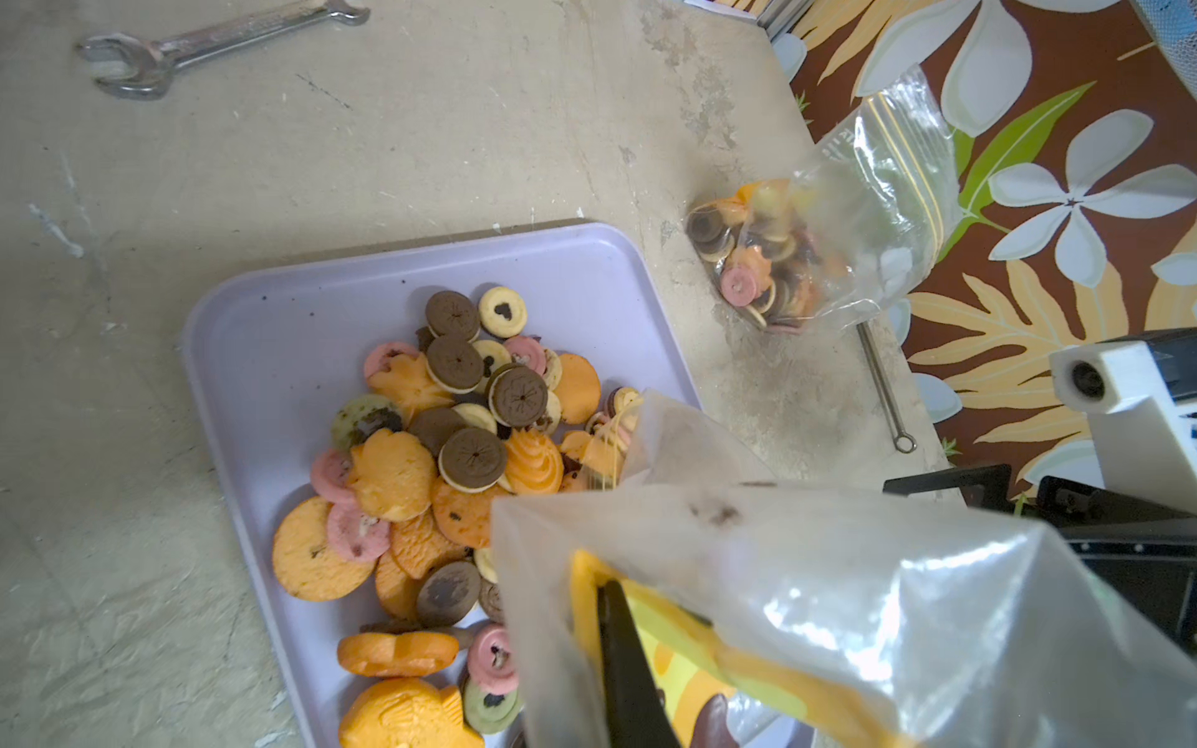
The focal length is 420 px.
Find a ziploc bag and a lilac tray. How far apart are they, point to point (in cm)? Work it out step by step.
Ziploc bag: pixel (820, 242), depth ~ 32.6 cm
Lilac tray: pixel (284, 328), depth ~ 20.3 cm
Gap across the image ~ 33.4 cm
Depth gap = 32.6 - 20.3 = 12.3 cm
Total distance = sqrt(gap across the image**2 + depth gap**2) = sqrt(33.4**2 + 12.3**2) = 35.6 cm
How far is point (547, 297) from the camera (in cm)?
28.5
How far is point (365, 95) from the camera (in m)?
0.26
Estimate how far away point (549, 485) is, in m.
0.22
